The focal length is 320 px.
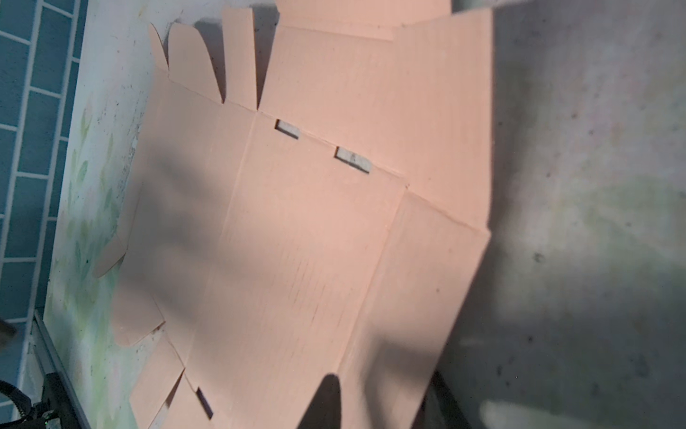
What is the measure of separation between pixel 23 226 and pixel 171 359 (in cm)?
53.6

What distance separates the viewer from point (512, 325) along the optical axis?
82 millimetres

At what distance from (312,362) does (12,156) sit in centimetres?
66.6

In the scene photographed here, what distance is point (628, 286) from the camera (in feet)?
0.216

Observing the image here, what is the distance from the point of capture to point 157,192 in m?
0.259

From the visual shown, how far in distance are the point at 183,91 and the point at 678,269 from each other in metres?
0.273

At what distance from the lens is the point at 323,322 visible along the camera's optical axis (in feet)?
0.411

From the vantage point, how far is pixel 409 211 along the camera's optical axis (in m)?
0.100

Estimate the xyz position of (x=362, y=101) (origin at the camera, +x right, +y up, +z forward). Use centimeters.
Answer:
(0.8, 3.9, 11.8)

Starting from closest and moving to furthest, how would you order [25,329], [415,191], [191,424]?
1. [415,191]
2. [191,424]
3. [25,329]

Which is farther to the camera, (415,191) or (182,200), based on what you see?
(182,200)

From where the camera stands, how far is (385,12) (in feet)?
0.351

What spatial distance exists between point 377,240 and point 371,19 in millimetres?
74

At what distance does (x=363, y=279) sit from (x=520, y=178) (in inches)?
2.33

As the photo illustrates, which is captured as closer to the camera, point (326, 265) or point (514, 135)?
point (514, 135)

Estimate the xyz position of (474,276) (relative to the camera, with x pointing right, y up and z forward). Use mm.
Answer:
(36, -15, 83)

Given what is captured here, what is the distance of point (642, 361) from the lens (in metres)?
0.064

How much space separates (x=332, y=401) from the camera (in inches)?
3.29

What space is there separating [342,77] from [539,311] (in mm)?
101

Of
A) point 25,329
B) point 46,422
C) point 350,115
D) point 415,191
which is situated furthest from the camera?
point 25,329

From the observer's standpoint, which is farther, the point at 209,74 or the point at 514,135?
the point at 209,74

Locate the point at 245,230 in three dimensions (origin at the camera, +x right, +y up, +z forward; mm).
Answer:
(-48, -7, 168)

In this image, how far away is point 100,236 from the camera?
0.368 metres
